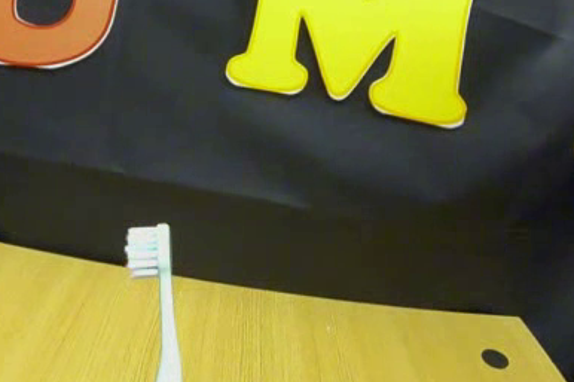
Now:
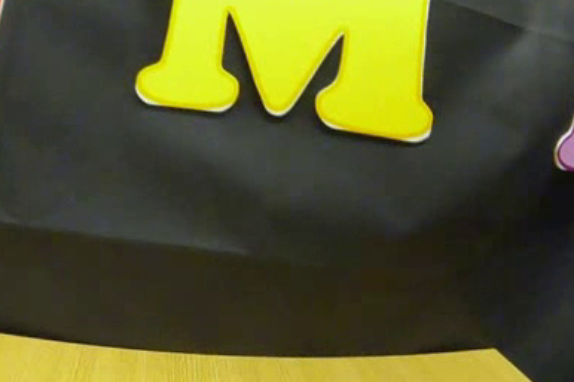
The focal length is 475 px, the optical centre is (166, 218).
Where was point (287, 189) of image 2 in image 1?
[343, 160]
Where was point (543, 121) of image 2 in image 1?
[567, 118]
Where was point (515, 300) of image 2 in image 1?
[538, 275]
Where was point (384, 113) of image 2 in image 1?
[426, 103]
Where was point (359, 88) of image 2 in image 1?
[406, 81]
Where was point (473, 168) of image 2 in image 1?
[502, 154]
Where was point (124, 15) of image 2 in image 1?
[216, 12]
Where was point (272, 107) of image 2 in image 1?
[334, 93]
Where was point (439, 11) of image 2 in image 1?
[478, 19]
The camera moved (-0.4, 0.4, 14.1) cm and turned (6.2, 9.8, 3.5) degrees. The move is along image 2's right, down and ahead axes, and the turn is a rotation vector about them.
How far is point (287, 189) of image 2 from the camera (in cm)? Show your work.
Match in image 1: (343, 160)
Lens distortion: too large to triangulate
Depth: about 50.8 cm
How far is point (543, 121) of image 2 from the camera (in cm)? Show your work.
Match in image 1: (567, 118)
Lens distortion: too large to triangulate
Depth: about 47.5 cm
